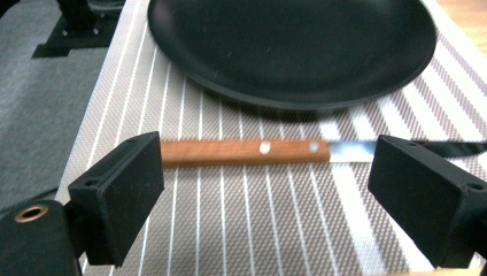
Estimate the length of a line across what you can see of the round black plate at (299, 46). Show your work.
True span ≈ 17.2 cm
Edges: (165, 55), (432, 55)
Span in the image = 432 - 165 = 267 px
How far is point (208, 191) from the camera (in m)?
0.135
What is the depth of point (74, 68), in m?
1.084
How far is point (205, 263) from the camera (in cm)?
11.6
